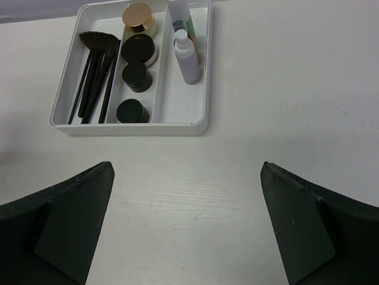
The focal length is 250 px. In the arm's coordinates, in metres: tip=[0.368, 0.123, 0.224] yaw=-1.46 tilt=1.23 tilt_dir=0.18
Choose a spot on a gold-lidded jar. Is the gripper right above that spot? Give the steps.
Gold-lidded jar: pixel (138, 16)
Spot straight below the gripper: (219, 203)
Gap right in the image ≈ -0.125 m
Gap up in the image ≈ 0.324 m
Image right, in the arm's axes = (cos(yaw), sin(yaw)) = (cos(-1.46), sin(-1.46)) = (0.111, -0.994)
Image up, in the arm's axes = (-sin(yaw), cos(yaw)) = (0.994, 0.111)
Move = gap right × image right + gap up × image up = -0.125 × (0.111, -0.994) + 0.324 × (0.994, 0.111) = (0.308, 0.160) m
Goal = tip + move = (0.368, 0.123) + (0.308, 0.160) = (0.676, 0.283) m
Length of the move = √(0.308² + 0.160²) = 0.347 m
Lined up (within 0.02 m)? 0.347 ≥ 0.02, so no
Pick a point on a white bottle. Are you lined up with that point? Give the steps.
White bottle: pixel (188, 58)
Spot straight below the gripper: (219, 203)
Gap right in the image ≈ -0.028 m
Gap up in the image ≈ 0.197 m
Image right, in the arm's axes = (cos(yaw), sin(yaw)) = (cos(-1.46), sin(-1.46)) = (0.111, -0.994)
Image up, in the arm's axes = (-sin(yaw), cos(yaw)) = (0.994, 0.111)
Move = gap right × image right + gap up × image up = -0.028 × (0.111, -0.994) + 0.197 × (0.994, 0.111) = (0.193, 0.050) m
Goal = tip + move = (0.368, 0.123) + (0.193, 0.050) = (0.561, 0.173) m
Length of the move = √(0.193² + 0.050²) = 0.199 m
Lined up (within 0.02 m)? 0.199 ≥ 0.02, so no
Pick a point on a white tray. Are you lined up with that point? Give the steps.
White tray: pixel (132, 129)
Spot straight below the gripper: (219, 203)
Gap right in the image ≈ -0.130 m
Gap up in the image ≈ 0.114 m
Image right, in the arm's axes = (cos(yaw), sin(yaw)) = (cos(-1.46), sin(-1.46)) = (0.111, -0.994)
Image up, in the arm's axes = (-sin(yaw), cos(yaw)) = (0.994, 0.111)
Move = gap right × image right + gap up × image up = -0.130 × (0.111, -0.994) + 0.114 × (0.994, 0.111) = (0.099, 0.142) m
Goal = tip + move = (0.368, 0.123) + (0.099, 0.142) = (0.467, 0.265) m
Length of the move = √(0.099² + 0.142²) = 0.173 m
Lined up (within 0.02 m)? 0.173 ≥ 0.02, so no
